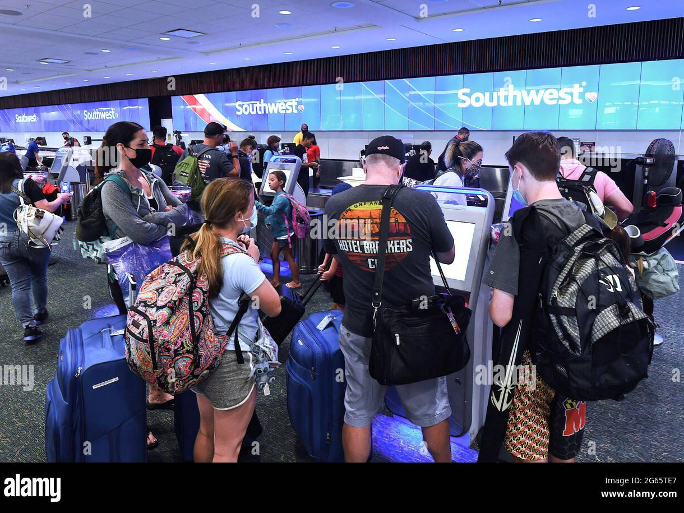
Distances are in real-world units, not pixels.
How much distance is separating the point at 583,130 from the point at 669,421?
759 centimetres

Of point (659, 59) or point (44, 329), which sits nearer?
point (44, 329)

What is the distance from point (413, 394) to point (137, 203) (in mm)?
1643

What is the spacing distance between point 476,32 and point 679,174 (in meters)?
4.10

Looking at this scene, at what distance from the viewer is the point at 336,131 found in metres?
12.7

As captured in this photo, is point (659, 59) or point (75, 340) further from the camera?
point (659, 59)

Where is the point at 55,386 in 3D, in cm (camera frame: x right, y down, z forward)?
(-120, 55, 210)

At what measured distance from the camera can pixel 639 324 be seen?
4.91 ft

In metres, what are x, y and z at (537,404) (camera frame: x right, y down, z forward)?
(0.67, 0.50, 1.71)

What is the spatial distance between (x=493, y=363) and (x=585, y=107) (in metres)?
8.50

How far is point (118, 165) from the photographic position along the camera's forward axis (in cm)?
261

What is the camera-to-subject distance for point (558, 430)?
5.65 ft

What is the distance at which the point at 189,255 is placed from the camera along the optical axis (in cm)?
176

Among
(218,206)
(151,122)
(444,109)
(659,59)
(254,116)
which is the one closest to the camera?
(218,206)

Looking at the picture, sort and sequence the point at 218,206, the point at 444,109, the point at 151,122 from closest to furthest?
the point at 218,206, the point at 444,109, the point at 151,122

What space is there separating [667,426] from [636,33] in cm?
737

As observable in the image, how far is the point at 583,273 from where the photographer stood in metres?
1.52

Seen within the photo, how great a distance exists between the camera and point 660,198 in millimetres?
3584

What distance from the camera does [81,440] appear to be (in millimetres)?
1954

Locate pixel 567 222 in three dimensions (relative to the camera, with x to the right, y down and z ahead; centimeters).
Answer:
(71, -11, 158)

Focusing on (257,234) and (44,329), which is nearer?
(44,329)

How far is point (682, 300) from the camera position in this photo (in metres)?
4.67
